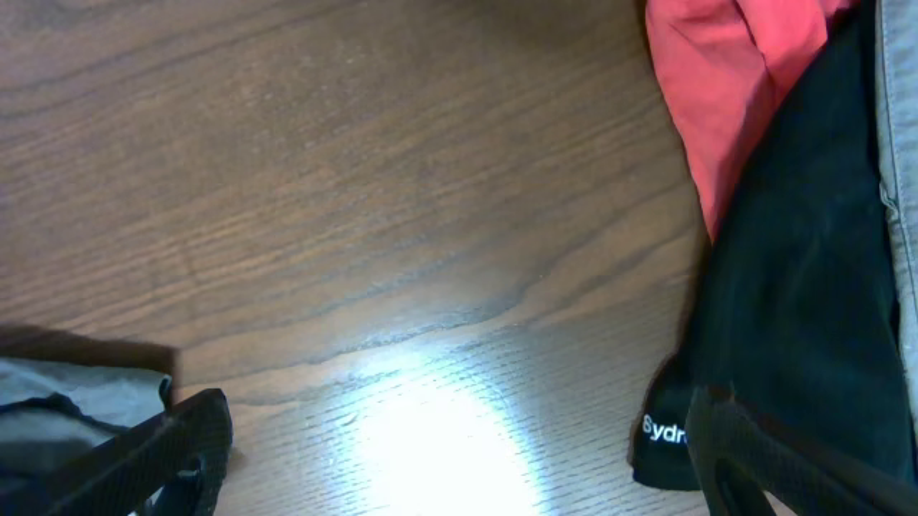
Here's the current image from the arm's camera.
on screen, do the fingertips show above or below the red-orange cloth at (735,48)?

Below

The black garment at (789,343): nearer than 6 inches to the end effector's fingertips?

No

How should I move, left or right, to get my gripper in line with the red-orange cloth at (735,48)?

Right

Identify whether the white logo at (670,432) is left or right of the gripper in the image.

Right

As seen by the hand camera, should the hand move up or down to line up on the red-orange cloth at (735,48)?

Up

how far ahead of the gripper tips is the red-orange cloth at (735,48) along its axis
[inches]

7 inches

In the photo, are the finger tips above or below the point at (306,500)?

Above

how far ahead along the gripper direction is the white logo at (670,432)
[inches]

5 inches

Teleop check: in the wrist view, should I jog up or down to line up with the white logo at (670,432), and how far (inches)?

Down 5 inches

